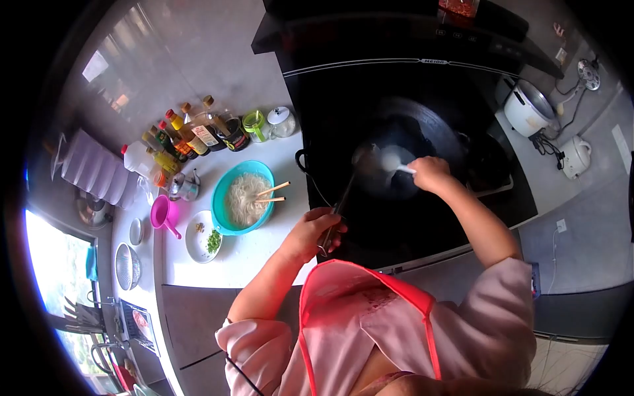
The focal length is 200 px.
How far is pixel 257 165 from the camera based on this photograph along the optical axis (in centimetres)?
59.5

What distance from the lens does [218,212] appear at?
0.548m

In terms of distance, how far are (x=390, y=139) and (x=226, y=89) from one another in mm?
564

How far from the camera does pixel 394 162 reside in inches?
21.80

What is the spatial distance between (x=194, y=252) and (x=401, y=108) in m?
0.834

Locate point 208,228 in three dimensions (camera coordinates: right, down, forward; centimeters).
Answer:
(-44.8, 11.0, 59.9)

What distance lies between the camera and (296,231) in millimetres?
318

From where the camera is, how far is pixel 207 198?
2.262 ft

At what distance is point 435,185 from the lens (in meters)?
0.367

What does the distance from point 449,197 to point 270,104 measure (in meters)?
0.629

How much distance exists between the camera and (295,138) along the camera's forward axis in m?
0.704

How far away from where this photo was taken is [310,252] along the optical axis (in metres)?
0.322

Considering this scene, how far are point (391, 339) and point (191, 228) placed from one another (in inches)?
28.29

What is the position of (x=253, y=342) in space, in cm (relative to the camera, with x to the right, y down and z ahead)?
(-13.5, 23.6, 24.4)

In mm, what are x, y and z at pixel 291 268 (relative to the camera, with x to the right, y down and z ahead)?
(-76, 118, 317)

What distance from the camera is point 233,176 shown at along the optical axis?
1.914ft
